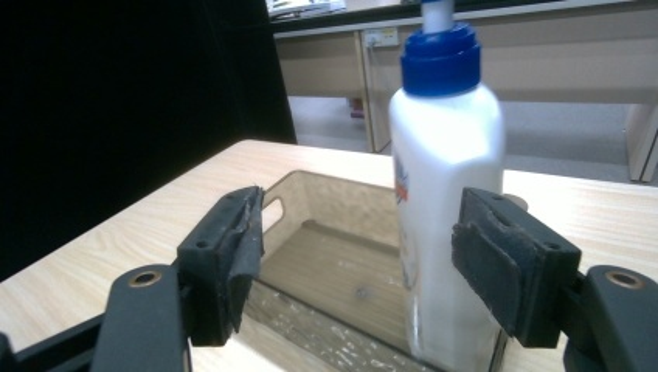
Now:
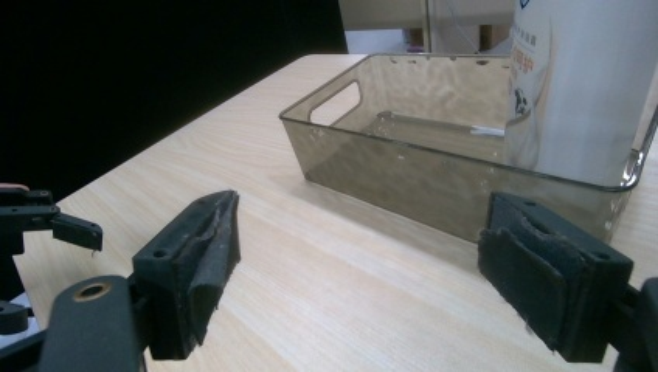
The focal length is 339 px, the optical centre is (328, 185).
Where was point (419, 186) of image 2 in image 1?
[324, 339]
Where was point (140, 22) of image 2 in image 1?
[74, 88]
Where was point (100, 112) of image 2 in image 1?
[16, 181]
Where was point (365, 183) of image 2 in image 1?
[277, 321]
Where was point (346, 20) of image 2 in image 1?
[292, 88]
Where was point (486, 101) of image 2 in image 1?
[397, 225]
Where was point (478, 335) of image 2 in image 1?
out of view
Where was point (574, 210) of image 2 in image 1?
out of view
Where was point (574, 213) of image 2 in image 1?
out of view
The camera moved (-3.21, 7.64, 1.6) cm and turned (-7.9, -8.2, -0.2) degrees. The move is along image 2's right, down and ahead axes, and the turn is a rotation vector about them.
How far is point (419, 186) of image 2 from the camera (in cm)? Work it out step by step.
Same point in image 1: (324, 339)
Lens distortion: small
With the camera's turn undone = (324, 339) rotated by (7.9, 8.2, 0.2) degrees = (371, 287)
Parallax in y = 287 - 186 = 101 px
Pixels from centre = 287 - 185 = 102 px
Depth = (focal length * move down - pixels from centre * move ahead) / parallax = (339 * 7.64 - 102 * 1.6) / 101 = (2589.96 - 163.2) / 101 = 2426.76 / 101 = 24.0 cm
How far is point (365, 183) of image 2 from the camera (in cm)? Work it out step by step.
Same point in image 1: (277, 321)
Lens distortion: small
With the camera's turn undone = (277, 321) rotated by (7.9, 8.2, 0.2) degrees = (327, 268)
Parallax in y = 268 - 183 = 85 px
Pixels from centre = 268 - 185 = 83 px
Depth = (focal length * move down - pixels from centre * move ahead) / parallax = (339 * 7.64 - 83 * 1.6) / 85 = (2589.96 - 132.8) / 85 = 2457.16 / 85 = 28.9 cm
